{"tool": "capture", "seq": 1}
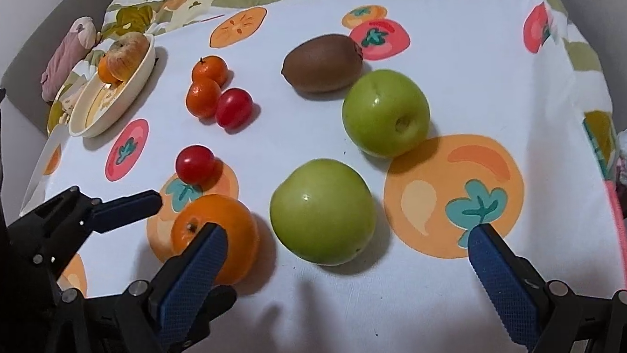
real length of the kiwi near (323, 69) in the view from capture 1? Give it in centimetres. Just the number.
6.6
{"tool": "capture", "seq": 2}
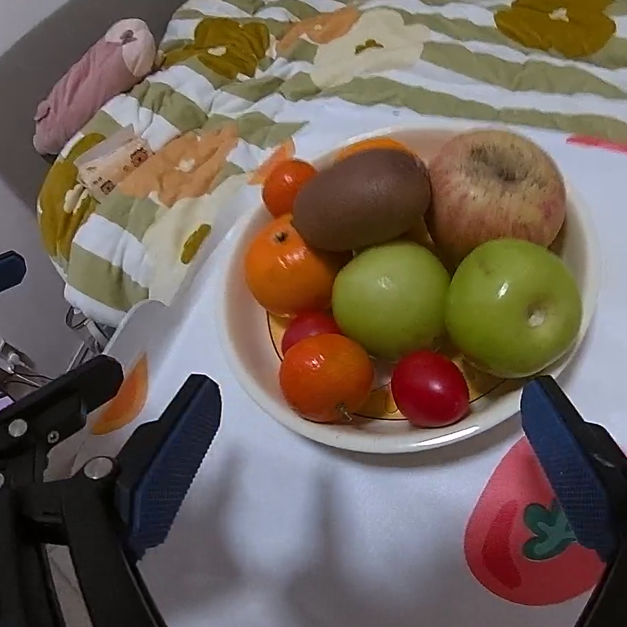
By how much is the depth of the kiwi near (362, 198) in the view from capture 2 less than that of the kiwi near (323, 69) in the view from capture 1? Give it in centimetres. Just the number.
3.7
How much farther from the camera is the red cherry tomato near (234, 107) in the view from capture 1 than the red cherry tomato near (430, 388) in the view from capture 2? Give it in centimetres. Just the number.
6.8
